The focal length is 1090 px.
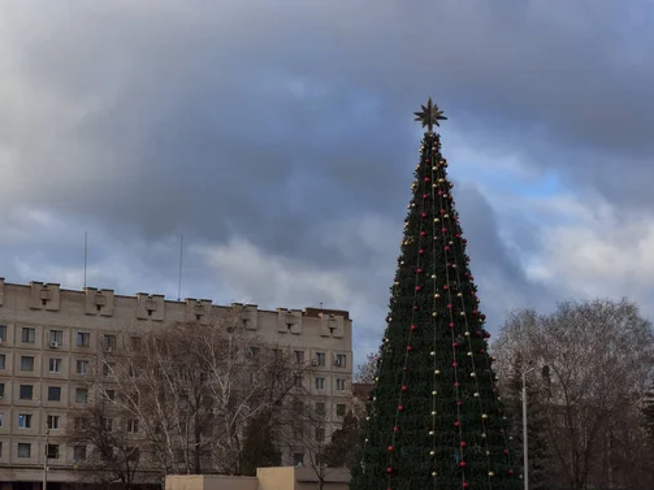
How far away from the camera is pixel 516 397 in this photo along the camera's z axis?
190 feet

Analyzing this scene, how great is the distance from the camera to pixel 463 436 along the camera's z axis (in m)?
32.0

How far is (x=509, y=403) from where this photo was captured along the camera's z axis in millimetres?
57117

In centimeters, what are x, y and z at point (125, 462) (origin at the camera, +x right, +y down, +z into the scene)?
(-1334, 1438, 7192)

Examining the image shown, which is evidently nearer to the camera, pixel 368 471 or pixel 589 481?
pixel 368 471

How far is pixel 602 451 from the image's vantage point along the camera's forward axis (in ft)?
217

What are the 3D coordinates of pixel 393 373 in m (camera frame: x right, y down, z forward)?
(2.00, 3.89, 33.02)

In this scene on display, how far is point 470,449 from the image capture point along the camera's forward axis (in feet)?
105

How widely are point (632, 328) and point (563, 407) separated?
7.36 m

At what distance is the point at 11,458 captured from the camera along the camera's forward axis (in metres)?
79.0

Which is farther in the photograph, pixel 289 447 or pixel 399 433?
pixel 289 447

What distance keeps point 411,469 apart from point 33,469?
5390cm

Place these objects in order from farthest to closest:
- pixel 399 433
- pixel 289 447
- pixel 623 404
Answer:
1. pixel 289 447
2. pixel 623 404
3. pixel 399 433

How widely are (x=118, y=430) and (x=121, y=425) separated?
1.57 metres

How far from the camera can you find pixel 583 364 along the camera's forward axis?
63.7 meters

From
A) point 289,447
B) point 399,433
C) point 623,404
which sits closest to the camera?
point 399,433

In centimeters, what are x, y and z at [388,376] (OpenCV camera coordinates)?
(185, 398, 3311)

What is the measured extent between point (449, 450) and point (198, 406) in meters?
35.1

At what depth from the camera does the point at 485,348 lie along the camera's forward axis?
33170 millimetres

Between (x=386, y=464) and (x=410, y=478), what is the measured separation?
84cm

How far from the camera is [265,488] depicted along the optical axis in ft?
172

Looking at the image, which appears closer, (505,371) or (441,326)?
(441,326)

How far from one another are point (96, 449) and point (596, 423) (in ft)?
107
